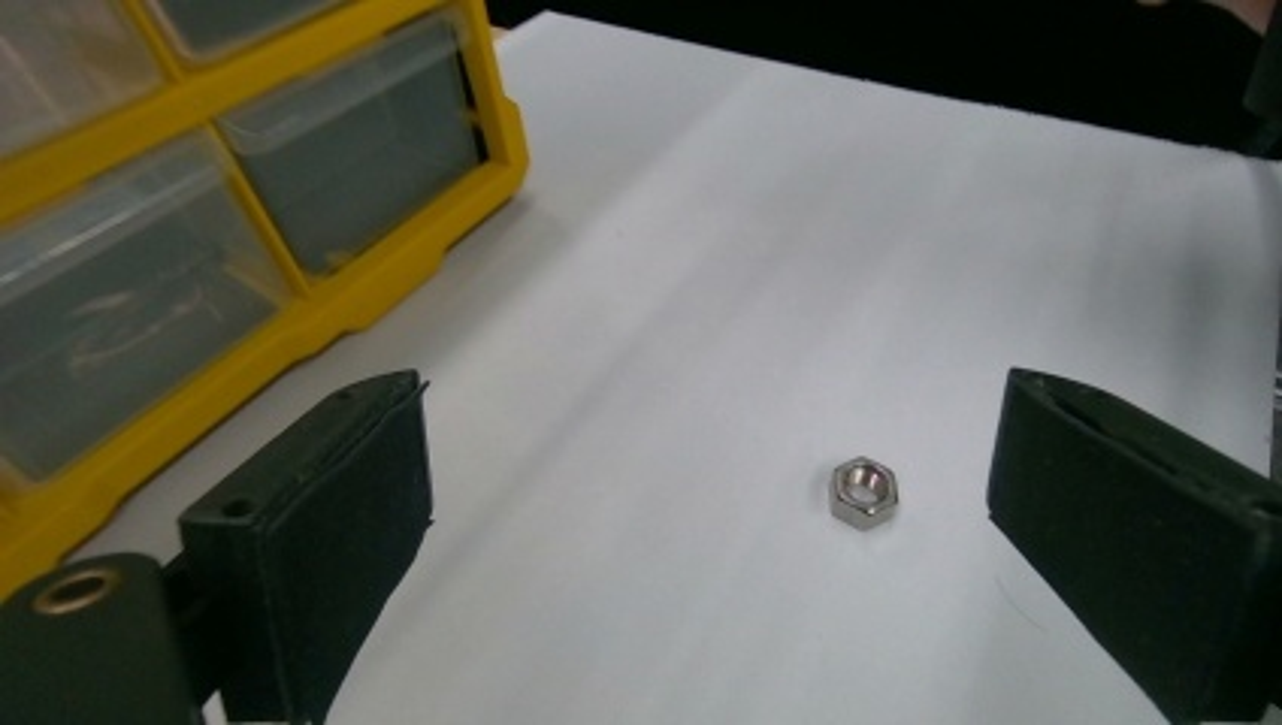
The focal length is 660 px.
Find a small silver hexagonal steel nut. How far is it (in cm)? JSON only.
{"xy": [860, 490], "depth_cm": 22.5}
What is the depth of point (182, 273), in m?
0.233
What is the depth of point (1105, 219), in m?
0.317
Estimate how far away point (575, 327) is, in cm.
29.1
